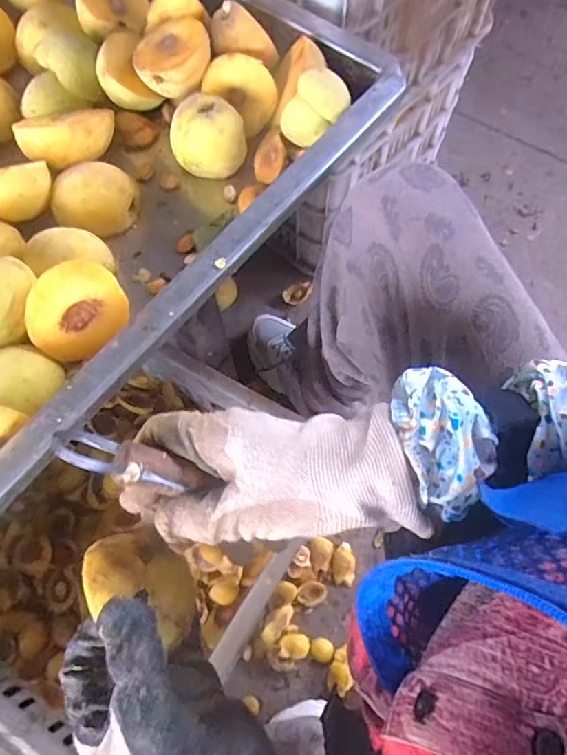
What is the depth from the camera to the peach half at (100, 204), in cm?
42.7
